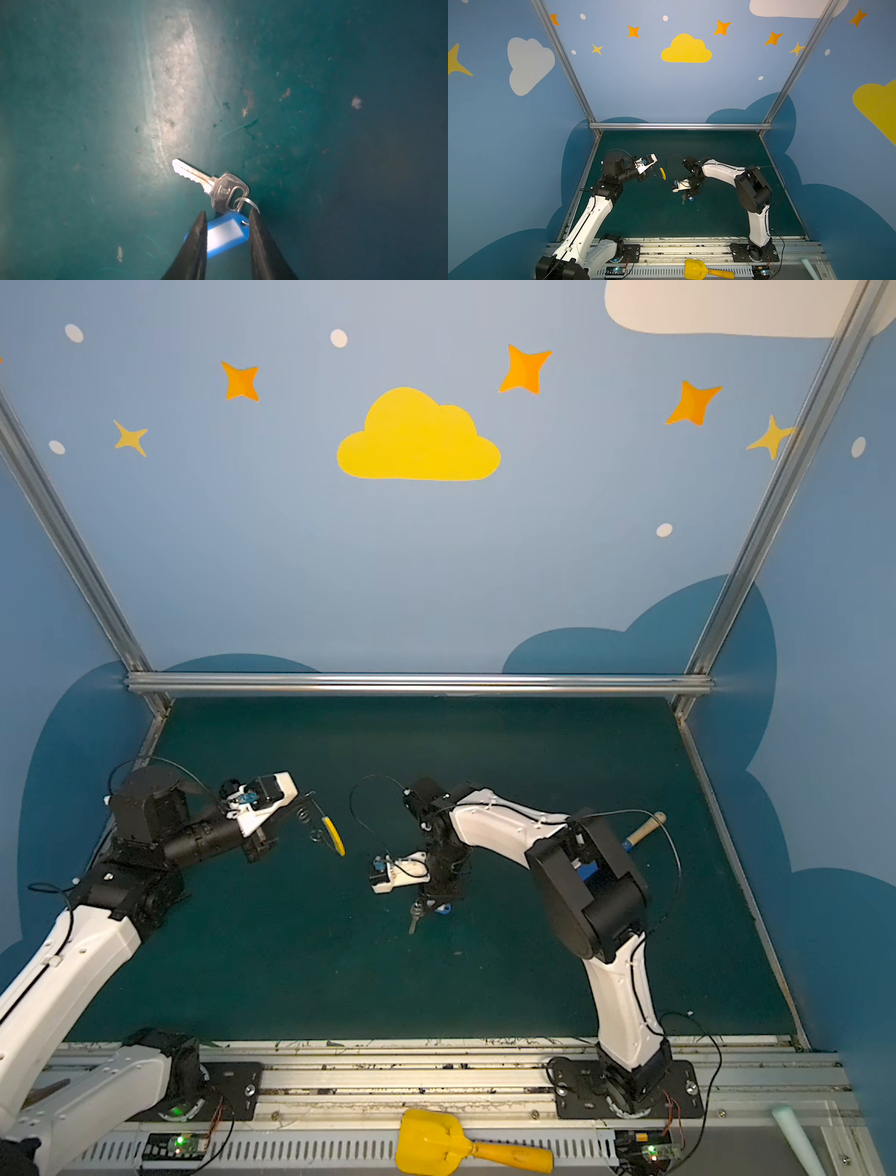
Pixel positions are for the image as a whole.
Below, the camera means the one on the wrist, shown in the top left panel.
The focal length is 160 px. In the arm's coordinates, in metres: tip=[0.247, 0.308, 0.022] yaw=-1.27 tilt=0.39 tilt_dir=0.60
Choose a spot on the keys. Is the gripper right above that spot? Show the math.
Keys: pixel (223, 192)
Where the gripper would land: (225, 207)
Error right in the picture ~ -0.001 m
Error up in the picture ~ 0.010 m
Picture right, in the arm's axes = (cos(yaw), sin(yaw)) = (cos(-1.27), sin(-1.27)) = (0.296, -0.955)
Picture up, in the arm's axes = (-sin(yaw), cos(yaw)) = (0.955, 0.296)
Move = error right * picture right + error up * picture up = -0.001 * (0.296, -0.955) + 0.010 * (0.955, 0.296) = (0.009, 0.004) m
Target = tip + move = (0.247, 0.308) + (0.009, 0.004) = (0.256, 0.312) m
Distance to move = sqrt(0.009**2 + 0.004**2) = 0.010 m
Lined up (within 0.02 m)? 0.010 < 0.02, so yes
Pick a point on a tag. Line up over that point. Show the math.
Tag: pixel (225, 236)
Where the gripper would land: (225, 207)
Error right in the picture ~ 0.002 m
Error up in the picture ~ -0.015 m
Picture right, in the arm's axes = (cos(yaw), sin(yaw)) = (cos(-1.27), sin(-1.27)) = (0.296, -0.955)
Picture up, in the arm's axes = (-sin(yaw), cos(yaw)) = (0.955, 0.296)
Move = error right * picture right + error up * picture up = 0.002 * (0.296, -0.955) + (-0.015) * (0.955, 0.296) = (-0.014, -0.006) m
Target = tip + move = (0.247, 0.308) + (-0.014, -0.006) = (0.233, 0.302) m
Distance to move = sqrt((-0.014)**2 + (-0.006)**2) = 0.015 m
Lined up before the move (within 0.02 m)? 0.015 < 0.02, so yes
